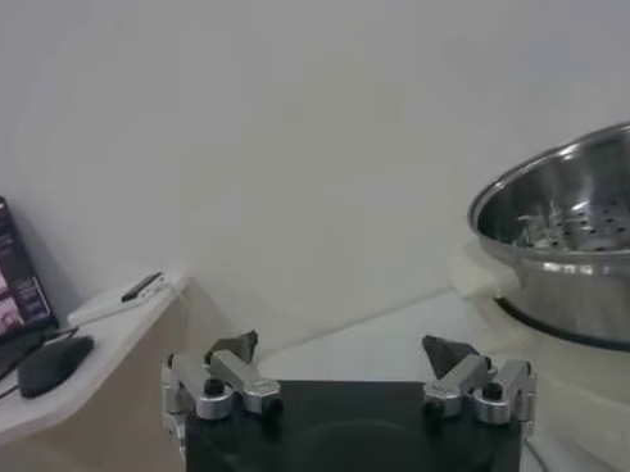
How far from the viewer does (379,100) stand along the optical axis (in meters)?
0.644

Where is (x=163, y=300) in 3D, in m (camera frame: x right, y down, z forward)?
(-0.242, 0.104, 0.680)

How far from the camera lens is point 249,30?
635mm

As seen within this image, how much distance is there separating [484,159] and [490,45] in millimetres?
165

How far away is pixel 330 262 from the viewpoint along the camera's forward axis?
2.405ft

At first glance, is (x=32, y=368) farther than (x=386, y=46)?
No

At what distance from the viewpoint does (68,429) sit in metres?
0.892

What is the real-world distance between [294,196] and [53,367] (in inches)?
16.08

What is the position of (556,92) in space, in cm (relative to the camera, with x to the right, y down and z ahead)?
(35.4, -21.0, 60.8)

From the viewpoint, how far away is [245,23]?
633 mm

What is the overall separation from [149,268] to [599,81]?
0.787m

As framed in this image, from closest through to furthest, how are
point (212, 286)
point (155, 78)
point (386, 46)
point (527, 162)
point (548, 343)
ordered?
point (548, 343) → point (527, 162) → point (386, 46) → point (155, 78) → point (212, 286)

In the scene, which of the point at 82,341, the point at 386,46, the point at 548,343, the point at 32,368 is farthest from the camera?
the point at 386,46

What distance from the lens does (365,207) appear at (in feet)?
2.290

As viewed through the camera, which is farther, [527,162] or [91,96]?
[91,96]

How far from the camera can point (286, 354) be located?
76.3 cm

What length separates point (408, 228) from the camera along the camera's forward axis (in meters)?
0.701

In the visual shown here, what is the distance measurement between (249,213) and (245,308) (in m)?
0.180

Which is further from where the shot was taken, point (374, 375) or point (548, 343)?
point (374, 375)

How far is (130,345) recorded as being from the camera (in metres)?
0.568

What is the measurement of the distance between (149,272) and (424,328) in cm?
49.5

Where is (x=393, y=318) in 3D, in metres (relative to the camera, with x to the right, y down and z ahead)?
(0.133, 0.141, 0.715)

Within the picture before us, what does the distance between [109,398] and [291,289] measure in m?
0.451
